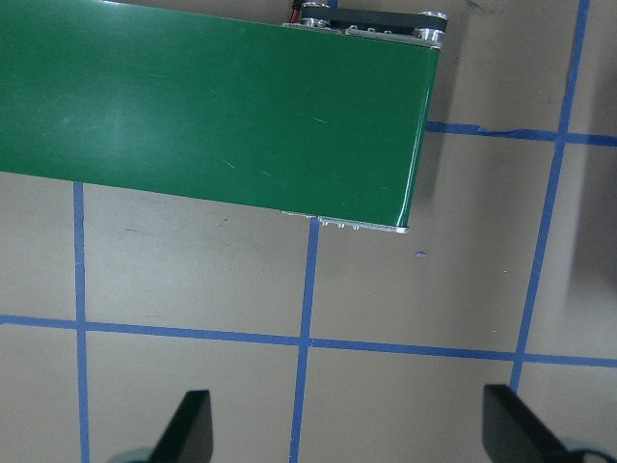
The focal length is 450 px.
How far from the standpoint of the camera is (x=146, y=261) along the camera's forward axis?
472 millimetres

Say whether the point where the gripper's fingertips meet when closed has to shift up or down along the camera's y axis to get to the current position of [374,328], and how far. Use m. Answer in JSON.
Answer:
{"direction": "down", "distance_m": 0.049}

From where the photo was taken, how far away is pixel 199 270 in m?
0.474

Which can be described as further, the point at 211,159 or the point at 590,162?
the point at 590,162

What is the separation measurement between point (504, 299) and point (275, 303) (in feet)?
0.812

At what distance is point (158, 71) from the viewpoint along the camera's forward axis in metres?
0.368

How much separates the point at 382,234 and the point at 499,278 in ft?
0.445

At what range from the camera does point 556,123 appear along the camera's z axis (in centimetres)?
44.1

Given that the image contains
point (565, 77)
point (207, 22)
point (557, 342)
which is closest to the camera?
point (207, 22)

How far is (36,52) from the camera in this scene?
367mm

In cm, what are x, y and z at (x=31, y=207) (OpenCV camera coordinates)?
(-29.3, -2.1, 46.0)

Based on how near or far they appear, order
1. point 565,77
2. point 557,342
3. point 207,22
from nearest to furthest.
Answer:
point 207,22 → point 565,77 → point 557,342

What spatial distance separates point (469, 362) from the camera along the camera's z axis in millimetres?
496

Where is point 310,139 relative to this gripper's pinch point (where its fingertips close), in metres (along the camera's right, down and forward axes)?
(-0.014, -0.135, 0.216)

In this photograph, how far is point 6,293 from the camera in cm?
48.0

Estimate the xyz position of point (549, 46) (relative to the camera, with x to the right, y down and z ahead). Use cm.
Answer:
(22.5, -17.4, 42.6)

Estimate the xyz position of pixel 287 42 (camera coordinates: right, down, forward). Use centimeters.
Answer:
(-2.2, -15.1, 36.2)

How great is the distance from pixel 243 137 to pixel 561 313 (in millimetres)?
385

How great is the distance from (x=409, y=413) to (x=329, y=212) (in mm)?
275

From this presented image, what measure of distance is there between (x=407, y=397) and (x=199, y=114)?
376 mm

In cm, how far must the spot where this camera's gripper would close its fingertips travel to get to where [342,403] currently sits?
37.5

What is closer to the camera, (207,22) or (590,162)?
(207,22)

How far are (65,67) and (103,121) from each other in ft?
0.174

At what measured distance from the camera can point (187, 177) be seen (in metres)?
0.382

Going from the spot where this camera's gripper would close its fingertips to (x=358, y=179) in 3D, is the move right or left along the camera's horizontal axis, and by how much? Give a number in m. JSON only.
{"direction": "right", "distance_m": 0.027}

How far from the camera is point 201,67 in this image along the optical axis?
367 mm

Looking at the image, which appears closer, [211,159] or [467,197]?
[211,159]
